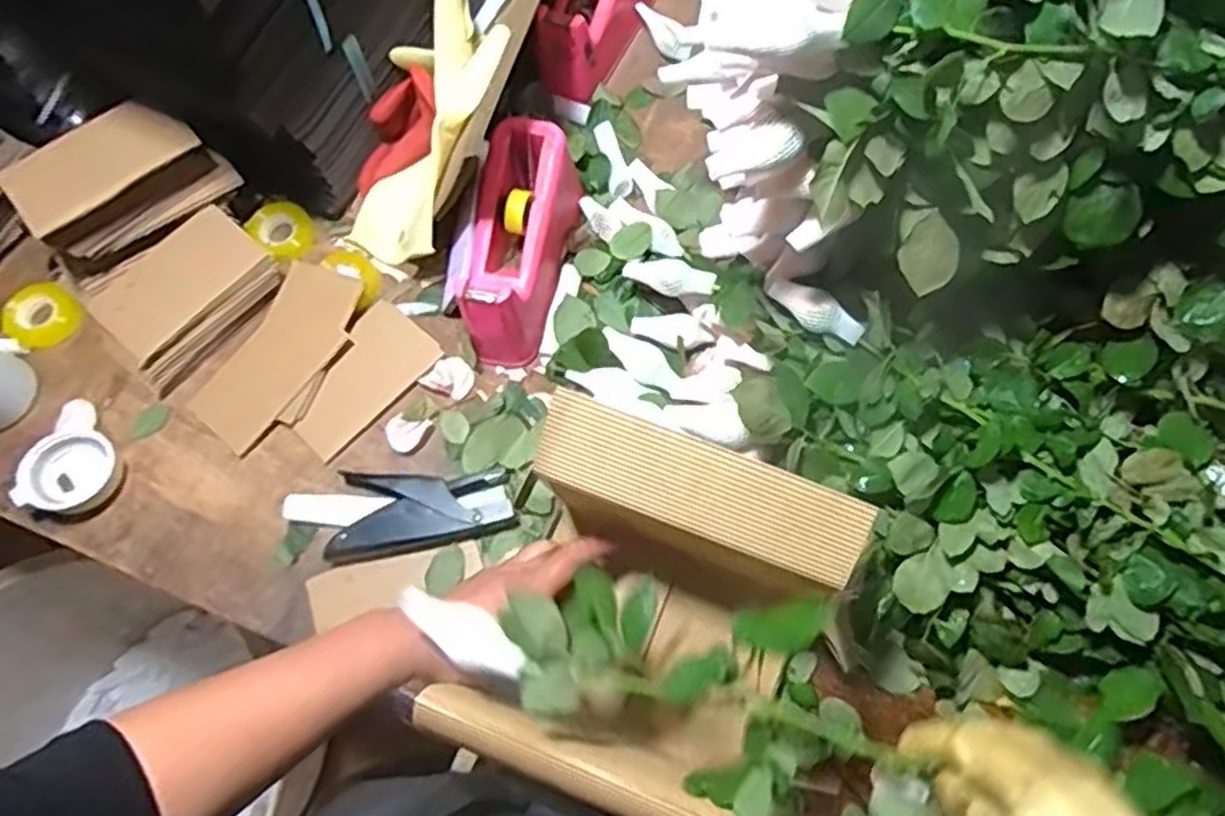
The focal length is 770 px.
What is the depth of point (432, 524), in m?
0.632
